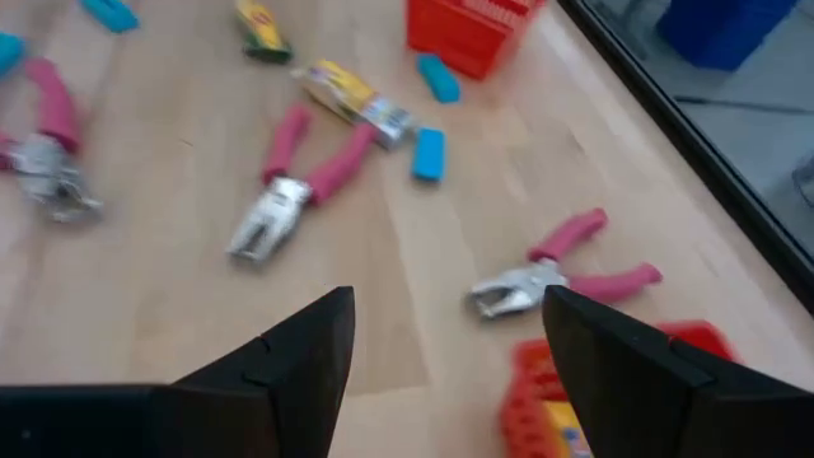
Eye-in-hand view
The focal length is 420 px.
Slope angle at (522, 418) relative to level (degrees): 83°
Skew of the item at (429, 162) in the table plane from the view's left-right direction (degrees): 87°
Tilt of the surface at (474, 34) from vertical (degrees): 13°
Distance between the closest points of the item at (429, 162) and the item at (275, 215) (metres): 0.030 metres
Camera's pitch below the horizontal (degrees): 50°
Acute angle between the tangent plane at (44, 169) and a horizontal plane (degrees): 6°
